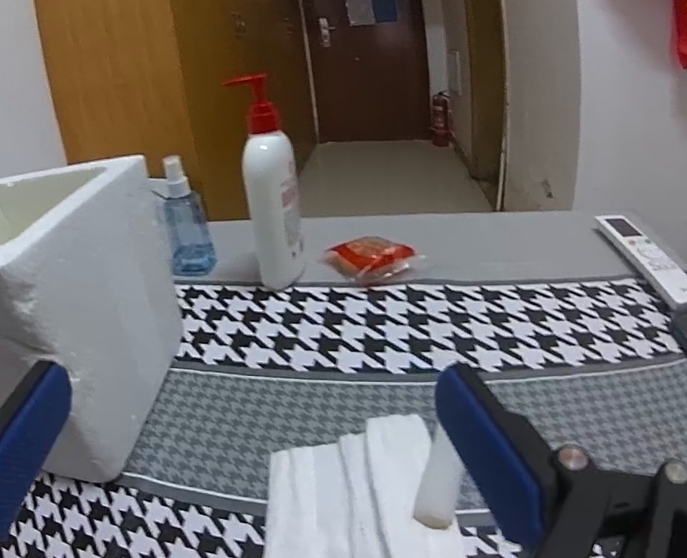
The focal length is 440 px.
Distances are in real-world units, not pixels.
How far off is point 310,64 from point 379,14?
76.8 centimetres

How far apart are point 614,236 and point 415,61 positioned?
11.509ft

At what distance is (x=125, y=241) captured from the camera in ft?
0.836

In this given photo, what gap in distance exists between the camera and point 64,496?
0.213 m

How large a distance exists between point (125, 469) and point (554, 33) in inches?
62.08

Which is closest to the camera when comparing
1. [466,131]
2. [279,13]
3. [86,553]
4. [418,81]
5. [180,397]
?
[86,553]

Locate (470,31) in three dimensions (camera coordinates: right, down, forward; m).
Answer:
(0.852, -1.465, 2.319)

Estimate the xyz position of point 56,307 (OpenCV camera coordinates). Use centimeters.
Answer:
(-13.6, 1.7, 17.8)

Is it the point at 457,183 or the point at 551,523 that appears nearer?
the point at 551,523

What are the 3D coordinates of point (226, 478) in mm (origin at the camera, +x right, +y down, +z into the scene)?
(-65, 123, 241)

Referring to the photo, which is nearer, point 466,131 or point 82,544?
point 82,544

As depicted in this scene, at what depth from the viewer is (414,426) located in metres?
0.263

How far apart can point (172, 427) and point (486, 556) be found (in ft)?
0.710

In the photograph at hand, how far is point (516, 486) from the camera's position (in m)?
0.074

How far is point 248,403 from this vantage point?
0.297 metres

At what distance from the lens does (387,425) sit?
264mm

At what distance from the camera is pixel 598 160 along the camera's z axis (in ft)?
3.882

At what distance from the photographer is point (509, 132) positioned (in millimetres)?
1921

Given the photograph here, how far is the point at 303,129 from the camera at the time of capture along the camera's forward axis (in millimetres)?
3244

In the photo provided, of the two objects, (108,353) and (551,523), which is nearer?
(551,523)

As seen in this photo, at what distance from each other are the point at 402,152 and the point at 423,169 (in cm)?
46.7

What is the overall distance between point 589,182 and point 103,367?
1410 millimetres

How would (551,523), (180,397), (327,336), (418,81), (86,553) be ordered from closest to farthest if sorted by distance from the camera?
(551,523), (86,553), (180,397), (327,336), (418,81)
